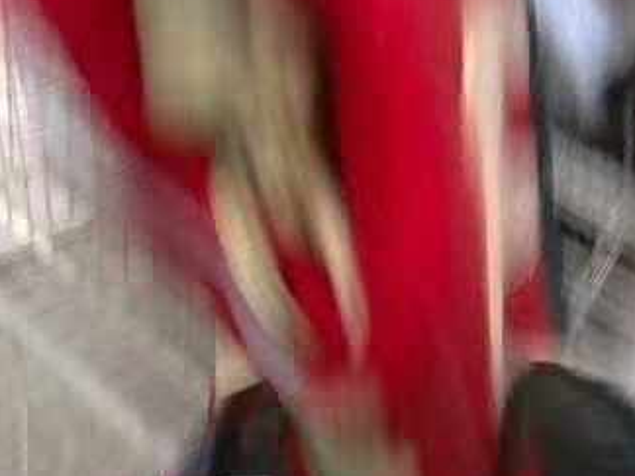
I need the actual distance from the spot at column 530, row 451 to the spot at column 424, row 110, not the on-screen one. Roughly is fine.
0.04m
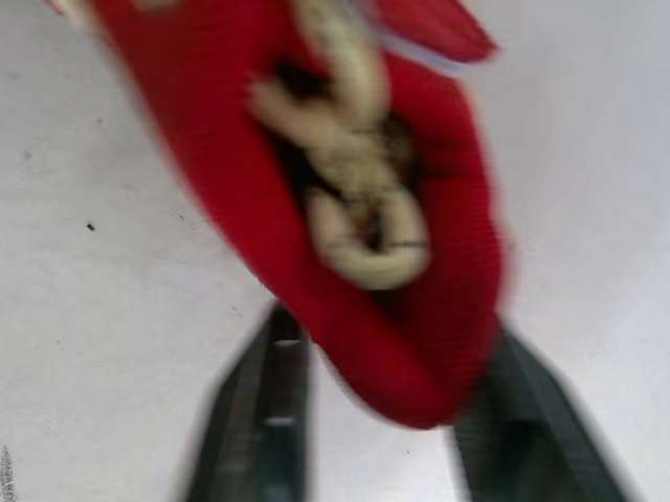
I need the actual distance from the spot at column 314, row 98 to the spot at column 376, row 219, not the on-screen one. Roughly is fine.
0.02m
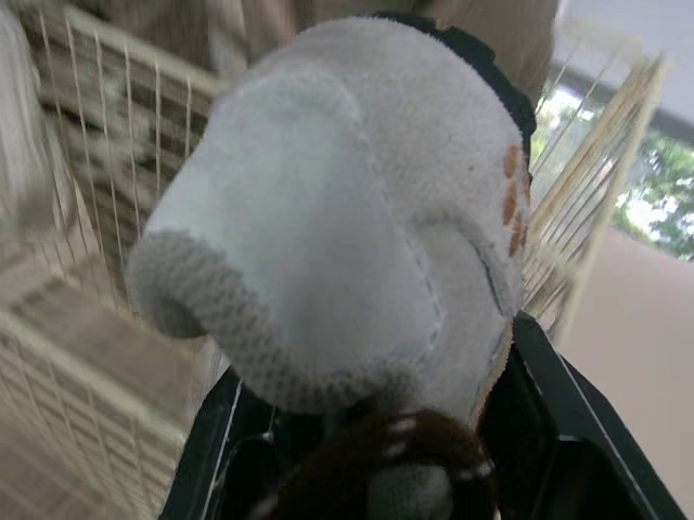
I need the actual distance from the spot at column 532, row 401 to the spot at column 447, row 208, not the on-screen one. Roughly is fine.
0.03m
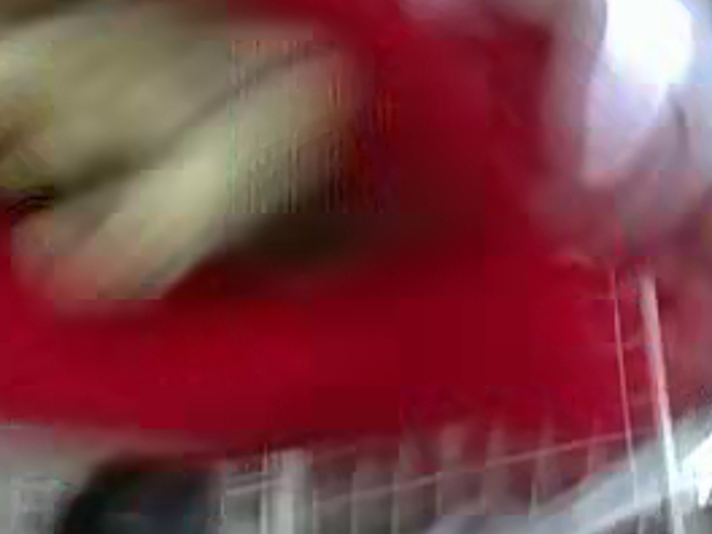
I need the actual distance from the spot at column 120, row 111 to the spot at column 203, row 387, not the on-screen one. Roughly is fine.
0.02m
